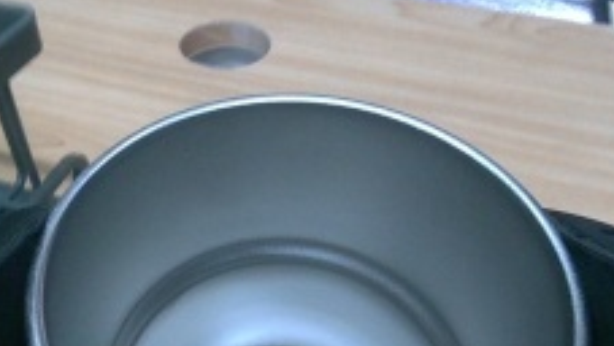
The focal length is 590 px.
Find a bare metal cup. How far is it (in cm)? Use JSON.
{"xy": [307, 314], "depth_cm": 13.1}
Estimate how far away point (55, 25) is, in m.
0.341
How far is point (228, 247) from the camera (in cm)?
12.2
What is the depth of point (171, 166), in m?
0.103
